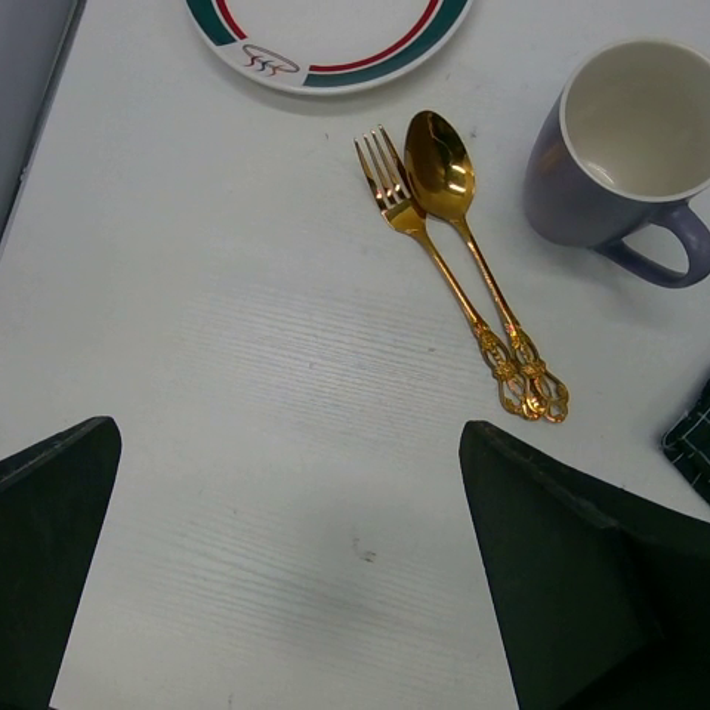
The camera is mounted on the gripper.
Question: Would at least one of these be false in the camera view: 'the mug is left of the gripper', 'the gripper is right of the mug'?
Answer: yes

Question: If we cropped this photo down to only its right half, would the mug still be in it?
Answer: yes

